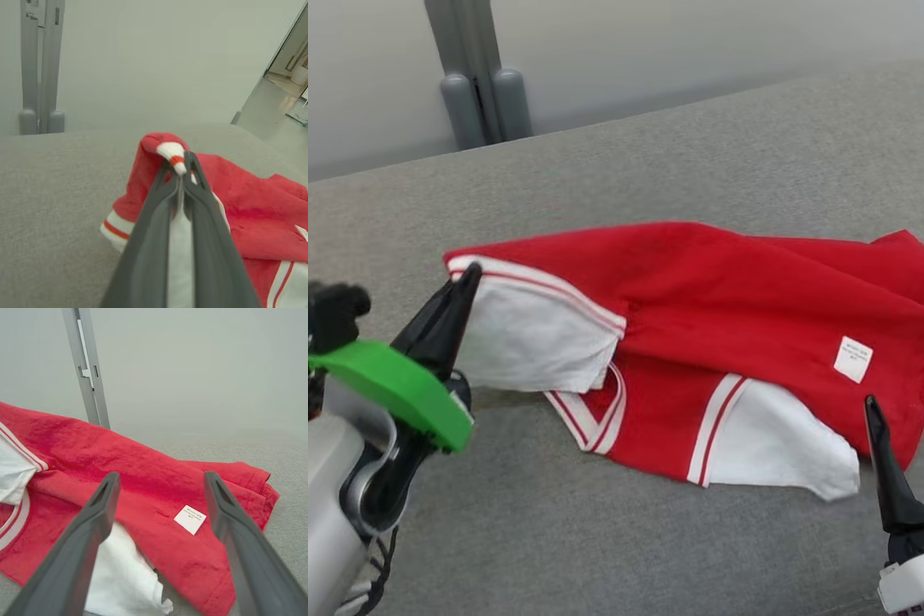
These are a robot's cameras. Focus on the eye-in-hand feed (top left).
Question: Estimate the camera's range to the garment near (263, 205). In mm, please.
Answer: Roughly 293 millimetres.

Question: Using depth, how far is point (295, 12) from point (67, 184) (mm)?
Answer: Roughly 1130 millimetres.

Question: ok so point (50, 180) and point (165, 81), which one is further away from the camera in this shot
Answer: Point (165, 81).

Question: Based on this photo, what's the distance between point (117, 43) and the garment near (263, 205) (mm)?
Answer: Roughly 536 millimetres.

